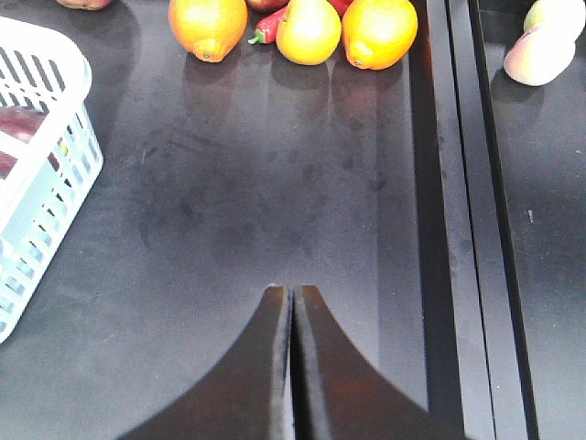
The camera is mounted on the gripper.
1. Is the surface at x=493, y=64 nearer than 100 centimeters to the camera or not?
Yes.
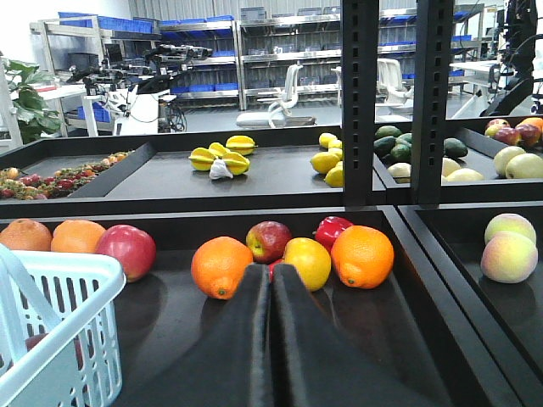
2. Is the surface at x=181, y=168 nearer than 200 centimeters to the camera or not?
Yes.
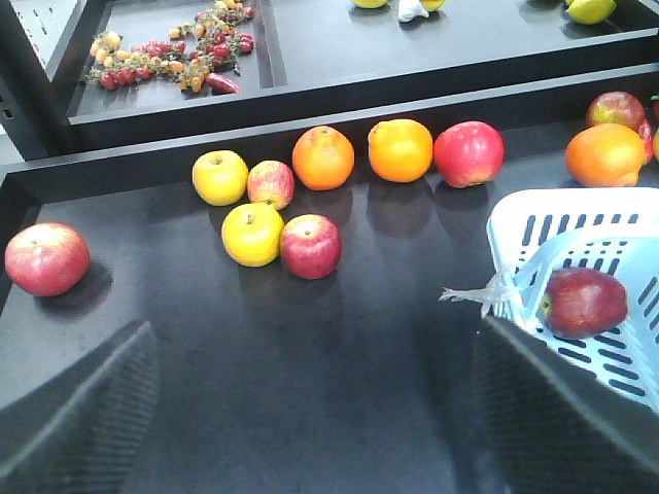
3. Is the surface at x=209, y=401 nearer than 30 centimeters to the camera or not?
No.
